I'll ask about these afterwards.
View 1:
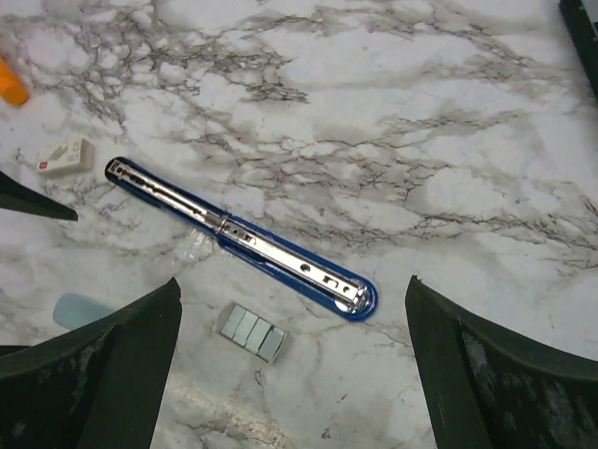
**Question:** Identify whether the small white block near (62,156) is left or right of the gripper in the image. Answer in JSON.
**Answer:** {"estimate": "left"}

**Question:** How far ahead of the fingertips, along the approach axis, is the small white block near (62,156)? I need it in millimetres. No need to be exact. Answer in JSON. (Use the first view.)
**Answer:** {"estimate_mm": 255}

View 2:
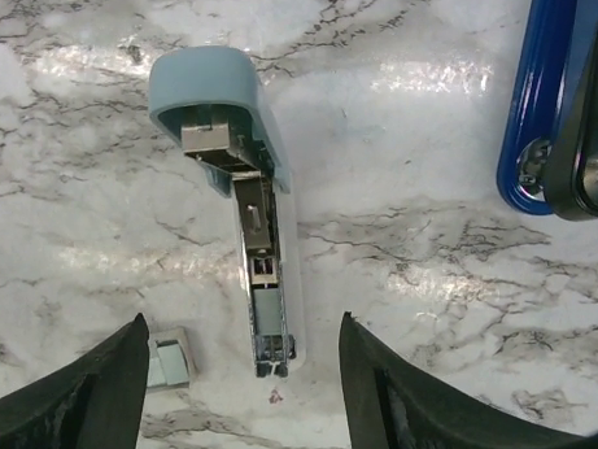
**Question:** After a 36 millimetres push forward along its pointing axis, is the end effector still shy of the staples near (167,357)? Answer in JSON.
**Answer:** {"estimate": true}

